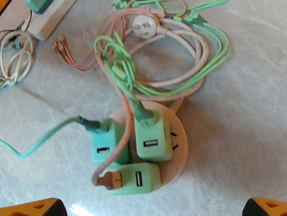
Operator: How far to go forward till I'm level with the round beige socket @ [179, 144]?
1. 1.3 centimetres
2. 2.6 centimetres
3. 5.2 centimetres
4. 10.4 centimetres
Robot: 4
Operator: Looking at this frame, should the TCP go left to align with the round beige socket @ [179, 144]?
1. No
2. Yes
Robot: 1
